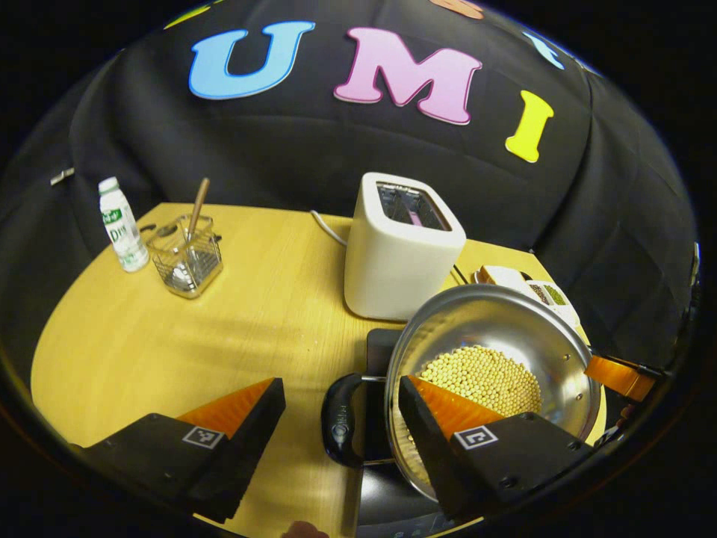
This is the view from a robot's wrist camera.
Question: Depth to the toaster, please. (Use "n/a" if it's out of view.)
Answer: approx. 252 mm

Question: I'd like the distance from the camera to the black induction cooktop. (Use "n/a" if it's out of view.)
Answer: approx. 267 mm

